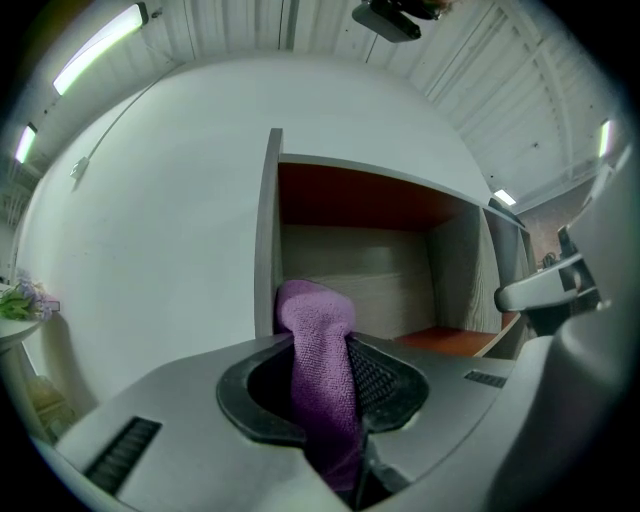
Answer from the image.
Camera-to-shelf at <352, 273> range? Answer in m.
0.245
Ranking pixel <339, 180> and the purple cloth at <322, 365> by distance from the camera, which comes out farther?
pixel <339, 180>
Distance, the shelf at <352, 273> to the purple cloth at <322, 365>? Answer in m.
0.176
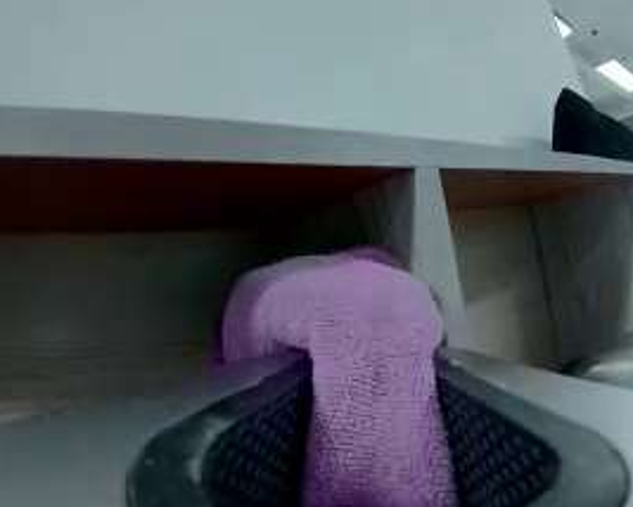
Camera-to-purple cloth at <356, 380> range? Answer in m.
0.091
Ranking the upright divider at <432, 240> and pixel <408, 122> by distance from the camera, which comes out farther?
pixel <408, 122>
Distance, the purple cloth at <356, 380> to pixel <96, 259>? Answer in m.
0.163
